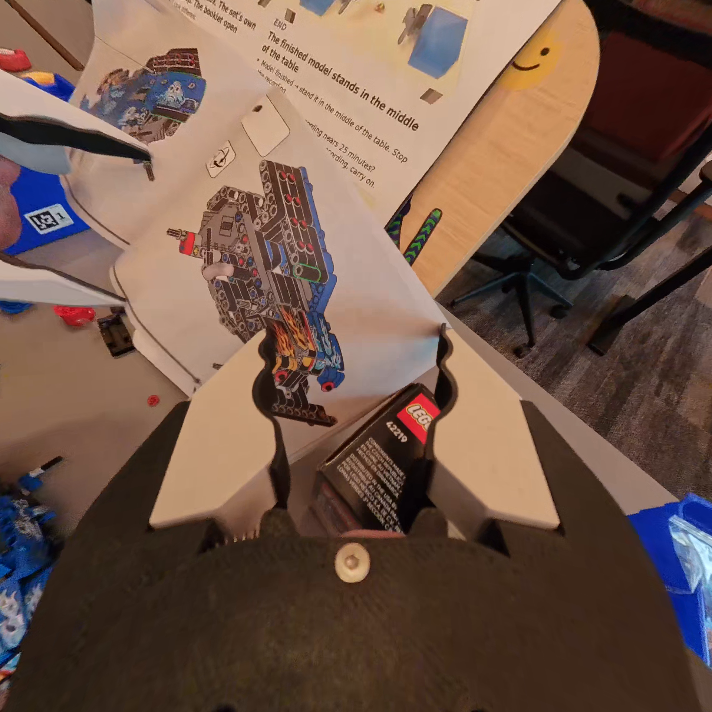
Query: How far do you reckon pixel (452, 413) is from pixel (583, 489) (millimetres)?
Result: 32 millimeters
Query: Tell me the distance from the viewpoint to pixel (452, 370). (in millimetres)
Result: 101 millimeters
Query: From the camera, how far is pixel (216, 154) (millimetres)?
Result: 143 millimeters
